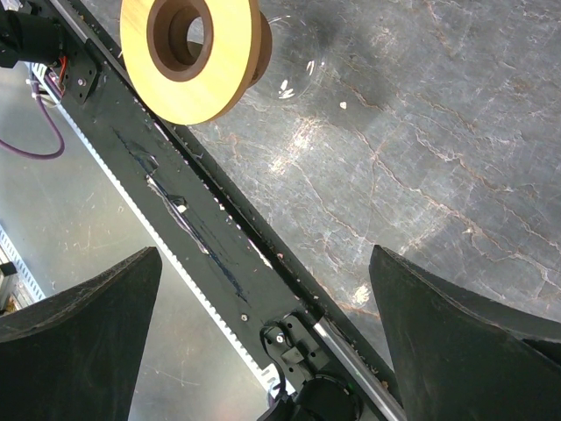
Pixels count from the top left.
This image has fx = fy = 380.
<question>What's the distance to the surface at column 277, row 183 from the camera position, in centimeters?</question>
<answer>41.3 centimeters</answer>
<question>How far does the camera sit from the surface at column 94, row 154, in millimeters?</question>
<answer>554 millimeters</answer>
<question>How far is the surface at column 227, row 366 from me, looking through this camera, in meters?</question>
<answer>0.502 meters</answer>
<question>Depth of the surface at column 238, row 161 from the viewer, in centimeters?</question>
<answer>43.2 centimeters</answer>
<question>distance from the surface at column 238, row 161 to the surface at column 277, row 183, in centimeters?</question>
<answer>5.5 centimeters</answer>
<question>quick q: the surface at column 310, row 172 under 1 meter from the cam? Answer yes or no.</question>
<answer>yes</answer>
